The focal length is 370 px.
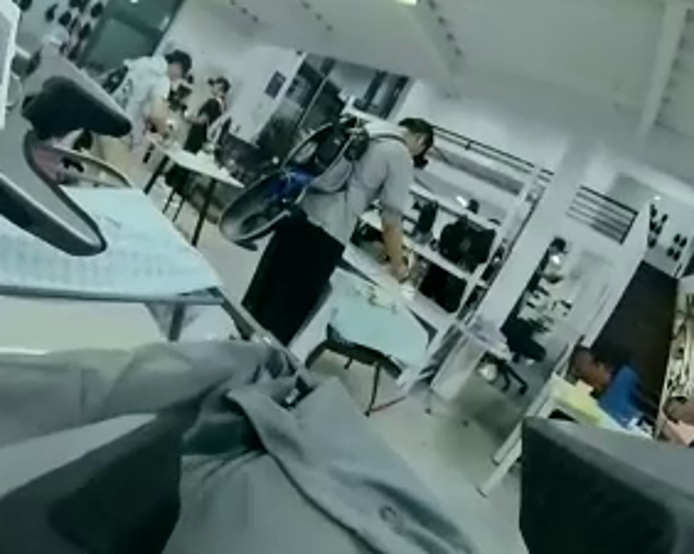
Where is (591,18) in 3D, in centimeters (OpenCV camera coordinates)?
(156.6, -161.1, 175.8)

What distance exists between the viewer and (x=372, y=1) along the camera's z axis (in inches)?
119.57

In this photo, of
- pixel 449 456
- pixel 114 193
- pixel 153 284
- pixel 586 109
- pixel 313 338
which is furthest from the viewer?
pixel 586 109

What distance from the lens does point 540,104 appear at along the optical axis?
2948mm

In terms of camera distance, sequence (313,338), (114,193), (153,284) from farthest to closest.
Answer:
(313,338) → (114,193) → (153,284)

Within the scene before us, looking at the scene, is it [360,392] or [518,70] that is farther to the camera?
[518,70]

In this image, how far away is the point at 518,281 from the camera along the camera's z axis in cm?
295.0

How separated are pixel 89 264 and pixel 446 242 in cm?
259.5

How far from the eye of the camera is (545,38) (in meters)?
2.26

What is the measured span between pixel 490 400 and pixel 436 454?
1.10 metres

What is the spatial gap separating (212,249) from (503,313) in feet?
9.21

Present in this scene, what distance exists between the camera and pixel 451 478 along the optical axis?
6.750ft

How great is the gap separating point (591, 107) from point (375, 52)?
2.65 metres

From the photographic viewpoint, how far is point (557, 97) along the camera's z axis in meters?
2.86

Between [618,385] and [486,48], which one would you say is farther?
[486,48]

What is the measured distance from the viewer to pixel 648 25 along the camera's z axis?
1.50 metres

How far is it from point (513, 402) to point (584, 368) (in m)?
1.06

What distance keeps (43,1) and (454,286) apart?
601.3 cm

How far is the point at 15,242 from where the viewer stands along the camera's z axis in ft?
1.24

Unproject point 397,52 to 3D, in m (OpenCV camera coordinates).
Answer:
(0.598, -2.643, 3.894)

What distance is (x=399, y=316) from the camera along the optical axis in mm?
2061

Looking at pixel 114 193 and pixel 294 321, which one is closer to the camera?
pixel 114 193

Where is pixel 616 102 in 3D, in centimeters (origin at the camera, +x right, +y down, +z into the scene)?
(222.6, -139.6, 243.4)
